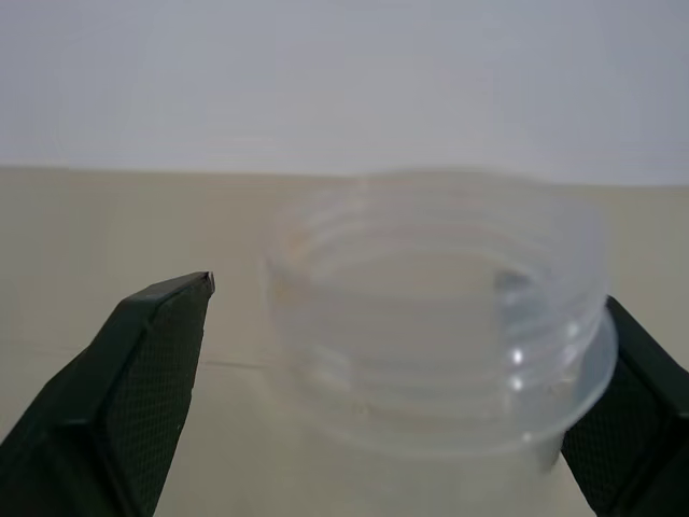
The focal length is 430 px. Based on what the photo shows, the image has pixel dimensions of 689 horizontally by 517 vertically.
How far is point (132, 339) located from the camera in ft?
0.213

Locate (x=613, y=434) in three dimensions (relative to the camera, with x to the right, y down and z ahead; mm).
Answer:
(45, 29, 68)

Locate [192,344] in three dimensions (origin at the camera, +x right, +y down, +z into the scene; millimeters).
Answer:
(-30, 18, 87)

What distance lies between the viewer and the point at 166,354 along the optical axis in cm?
7.3

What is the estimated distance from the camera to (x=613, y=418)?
7.5 centimetres

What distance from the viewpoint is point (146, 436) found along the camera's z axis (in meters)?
0.067

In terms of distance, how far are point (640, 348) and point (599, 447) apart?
1.8 centimetres

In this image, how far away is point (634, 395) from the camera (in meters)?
0.069

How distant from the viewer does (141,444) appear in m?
0.065

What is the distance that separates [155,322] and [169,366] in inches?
0.41

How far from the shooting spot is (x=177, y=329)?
3.08 inches

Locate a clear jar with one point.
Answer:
(441, 312)

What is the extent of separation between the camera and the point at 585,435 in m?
0.075

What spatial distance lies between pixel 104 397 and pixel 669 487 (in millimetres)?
80
